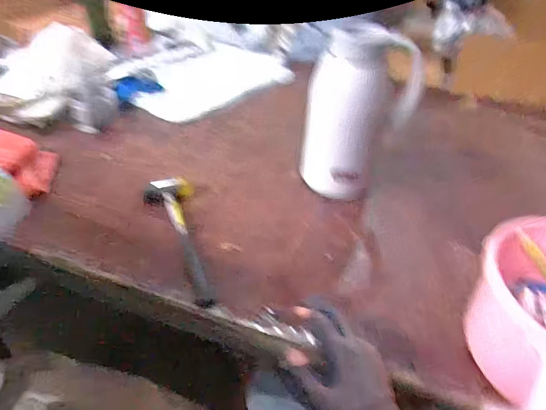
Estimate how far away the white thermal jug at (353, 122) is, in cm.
68.6
